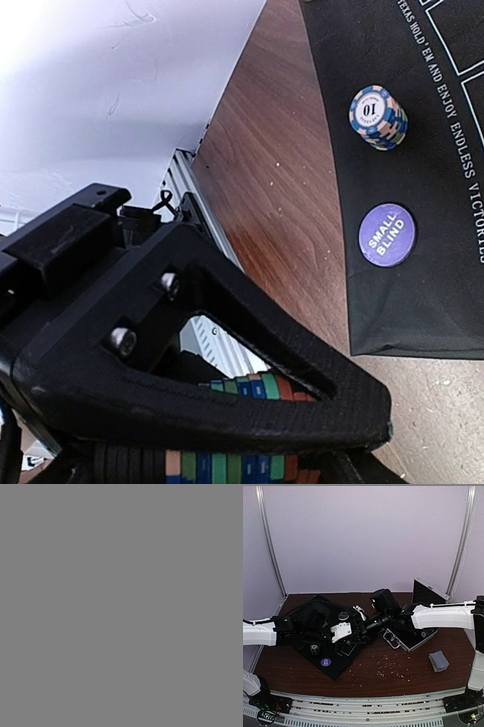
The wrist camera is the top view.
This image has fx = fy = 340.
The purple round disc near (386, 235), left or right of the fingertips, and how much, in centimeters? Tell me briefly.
Maybe 13.0 cm to the right.
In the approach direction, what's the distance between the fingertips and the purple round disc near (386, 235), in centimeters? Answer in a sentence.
It's 14.7 cm.
